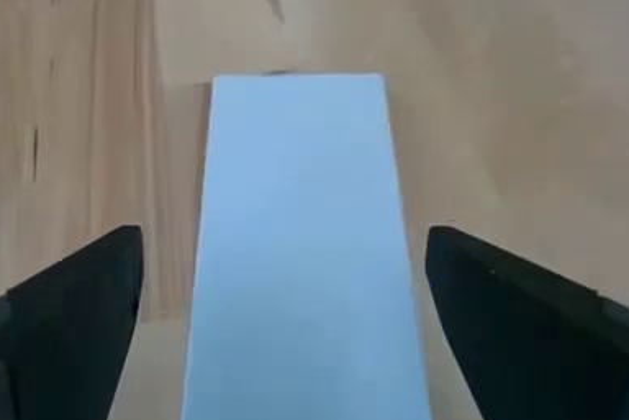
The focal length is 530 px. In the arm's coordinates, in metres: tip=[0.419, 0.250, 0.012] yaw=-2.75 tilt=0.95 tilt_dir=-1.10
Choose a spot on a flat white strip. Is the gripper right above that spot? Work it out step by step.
Flat white strip: at (295, 245)
Where the gripper would land: (297, 283)
Offset right in the image ~ 0.000 m
Offset up in the image ~ 0.009 m
Image right, in the arm's axes = (cos(yaw), sin(yaw)) = (cos(-2.75), sin(-2.75)) = (-0.924, -0.382)
Image up, in the arm's axes = (-sin(yaw), cos(yaw)) = (0.382, -0.924)
Move = offset right * image right + offset up * image up = 0.000 * (-0.924, -0.382) + 0.009 * (0.382, -0.924) = (0.003, -0.008) m
New position = tip + move = (0.419, 0.250) + (0.003, -0.008) = (0.422, 0.242) m
Distance to move = sqrt(0.003**2 + (-0.008)**2) = 0.009 m
Lined up (within 0.02 m)? 0.009 < 0.02, so yes
